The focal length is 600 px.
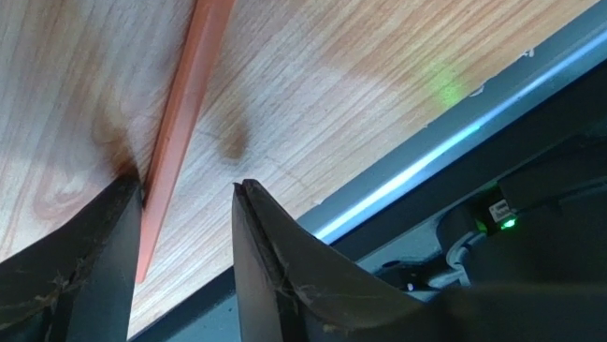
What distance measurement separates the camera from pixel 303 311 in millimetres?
69

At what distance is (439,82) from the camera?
5.45 inches

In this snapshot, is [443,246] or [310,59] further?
[443,246]

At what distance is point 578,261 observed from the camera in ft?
0.51

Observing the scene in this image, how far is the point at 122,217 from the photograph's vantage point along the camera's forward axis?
11.5 centimetres

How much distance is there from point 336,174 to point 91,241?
3.45 inches

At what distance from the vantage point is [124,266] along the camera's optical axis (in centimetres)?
12.1

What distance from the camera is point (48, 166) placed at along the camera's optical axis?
0.422 ft

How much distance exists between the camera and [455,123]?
0.16 meters

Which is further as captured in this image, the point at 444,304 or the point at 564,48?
the point at 564,48

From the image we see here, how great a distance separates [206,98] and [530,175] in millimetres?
87

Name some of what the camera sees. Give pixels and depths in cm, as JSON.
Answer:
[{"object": "orange chopstick", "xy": [218, 15], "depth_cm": 9.7}]

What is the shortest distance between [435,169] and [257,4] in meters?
0.10

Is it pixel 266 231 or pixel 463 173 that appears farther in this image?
pixel 463 173

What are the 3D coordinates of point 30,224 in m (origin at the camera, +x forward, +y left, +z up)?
(0.151, 0.072, -0.015)

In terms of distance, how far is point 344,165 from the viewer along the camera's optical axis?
16.5 cm

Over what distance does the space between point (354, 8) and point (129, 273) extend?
0.07 metres

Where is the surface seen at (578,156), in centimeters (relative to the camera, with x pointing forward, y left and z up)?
(15.9, -6.4, 0.4)
